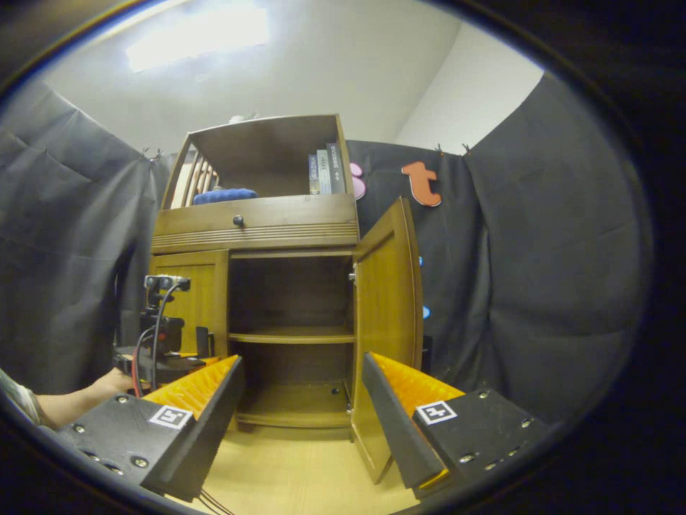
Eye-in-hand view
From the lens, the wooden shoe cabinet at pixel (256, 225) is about 53 centimeters away.
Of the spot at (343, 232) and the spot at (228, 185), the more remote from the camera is the spot at (228, 185).
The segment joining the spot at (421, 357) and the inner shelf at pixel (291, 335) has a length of 40 centimeters.
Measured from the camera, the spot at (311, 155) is 78 centimeters away.
